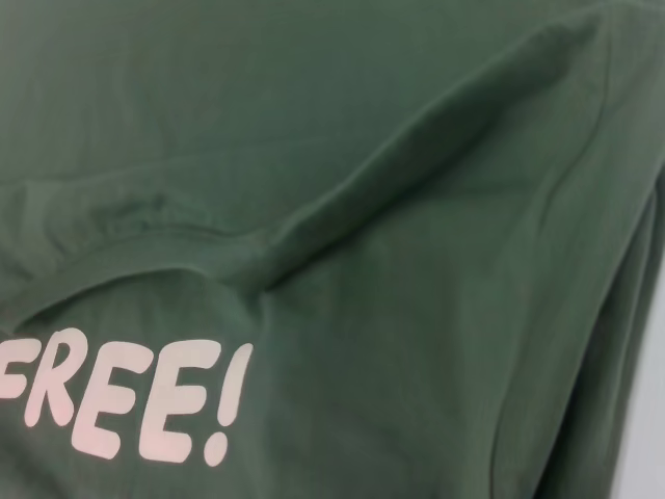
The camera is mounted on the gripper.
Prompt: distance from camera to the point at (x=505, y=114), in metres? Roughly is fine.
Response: That's 0.27 m.

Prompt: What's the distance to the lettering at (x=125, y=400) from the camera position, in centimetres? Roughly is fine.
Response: Somewhere near 30 cm.

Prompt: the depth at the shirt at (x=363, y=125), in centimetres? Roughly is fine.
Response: 30 cm.

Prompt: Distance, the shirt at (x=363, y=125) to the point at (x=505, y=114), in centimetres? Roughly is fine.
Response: Approximately 7 cm.

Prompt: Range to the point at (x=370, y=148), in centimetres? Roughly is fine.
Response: 29 cm, roughly.

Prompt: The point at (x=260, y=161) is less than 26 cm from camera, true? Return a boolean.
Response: false

